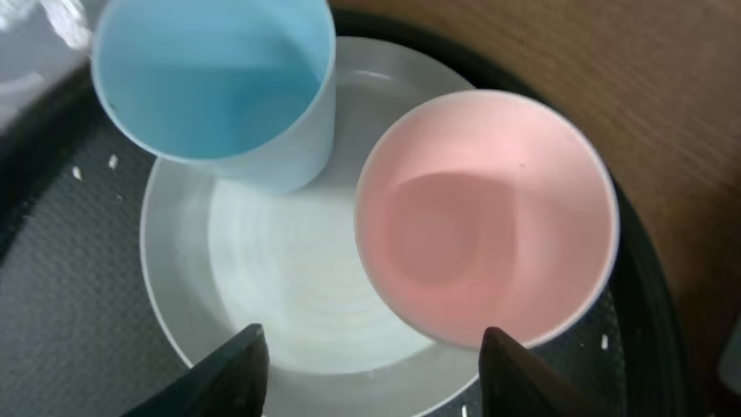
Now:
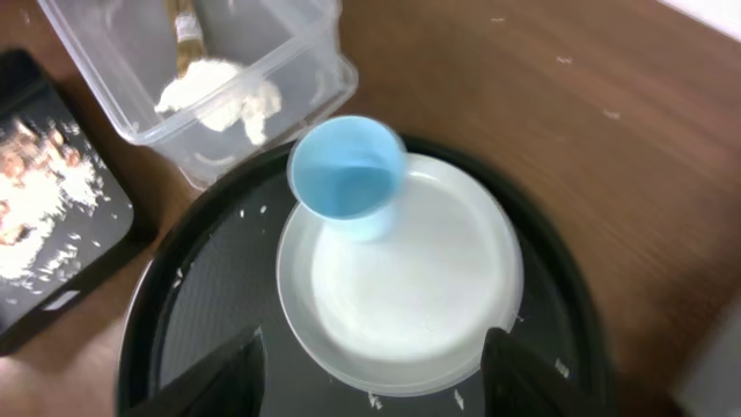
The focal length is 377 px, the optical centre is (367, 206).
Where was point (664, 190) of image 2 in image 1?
[710, 62]
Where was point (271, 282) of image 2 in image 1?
[145, 278]
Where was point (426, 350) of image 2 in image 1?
[407, 346]
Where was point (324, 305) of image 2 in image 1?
[238, 302]
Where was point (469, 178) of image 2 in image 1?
[442, 70]
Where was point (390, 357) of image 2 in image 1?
[354, 366]
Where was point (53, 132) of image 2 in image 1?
out of view
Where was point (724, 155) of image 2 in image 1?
out of view
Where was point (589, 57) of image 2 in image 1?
out of view
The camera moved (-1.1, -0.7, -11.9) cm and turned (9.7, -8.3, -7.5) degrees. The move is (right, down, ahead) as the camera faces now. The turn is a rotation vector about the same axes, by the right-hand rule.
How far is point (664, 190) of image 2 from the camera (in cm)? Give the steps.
Match in image 1: (710, 62)
Lens distortion: small
With the camera's turn undone = (710, 62) rotated by (-9.7, 8.3, 7.5) degrees = (821, 168)
Parallax in x = 821 - 664 = 157 px
Pixels from centre = 821 - 367 = 454 px
Depth = (focal length · move right - pixels from centre · move ahead) / parallax = (377 · (-1.1) - 454 · (-11.9)) / 157 = (-414.7 - (-5402.6)) / 157 = 4987.9 / 157 = 31.8 cm
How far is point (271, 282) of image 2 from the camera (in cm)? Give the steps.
Match in image 1: (145, 278)
Lens distortion: small
With the camera's turn undone = (145, 278) rotated by (-9.7, 8.3, 7.5) degrees = (195, 313)
Parallax in x = 195 - 271 = -76 px
Pixels from centre = 195 - 367 = -172 px
Depth = (focal length · move right - pixels from centre · move ahead) / parallax = (377 · (-1.1) - (-172) · (-11.9)) / (-76) = (-414.7 - 2046.8) / (-76) = -2461.5 / (-76) = 32.4 cm
